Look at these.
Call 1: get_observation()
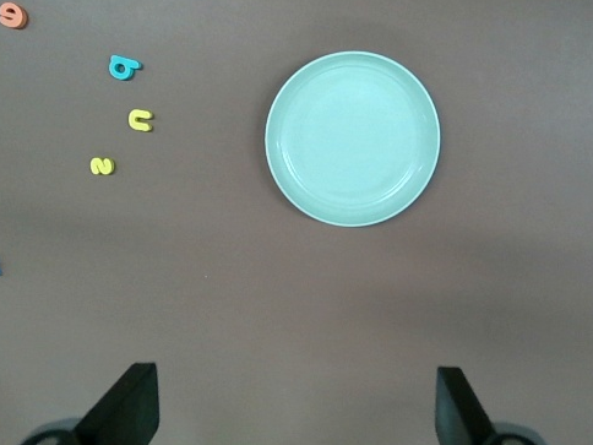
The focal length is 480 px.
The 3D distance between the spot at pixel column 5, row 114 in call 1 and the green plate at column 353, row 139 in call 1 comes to 41.0 cm.
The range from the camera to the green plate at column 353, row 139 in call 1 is 55.2 cm.
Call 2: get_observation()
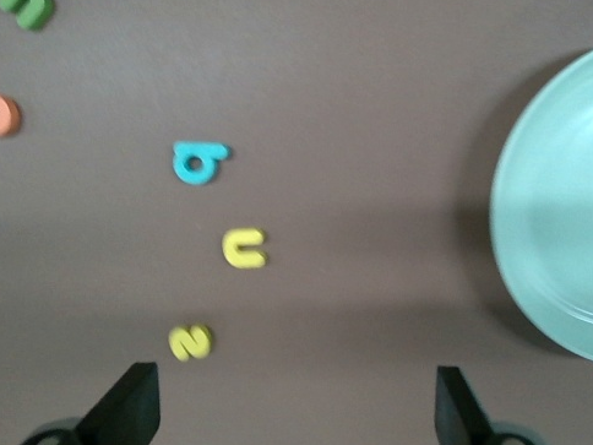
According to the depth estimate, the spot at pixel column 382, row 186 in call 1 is 56.3 cm from the camera.
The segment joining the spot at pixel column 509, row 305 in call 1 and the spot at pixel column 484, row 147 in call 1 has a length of 20.8 cm.
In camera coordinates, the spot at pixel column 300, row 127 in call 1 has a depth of 55.2 cm.
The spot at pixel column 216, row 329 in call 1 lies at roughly 63.1 cm from the camera.
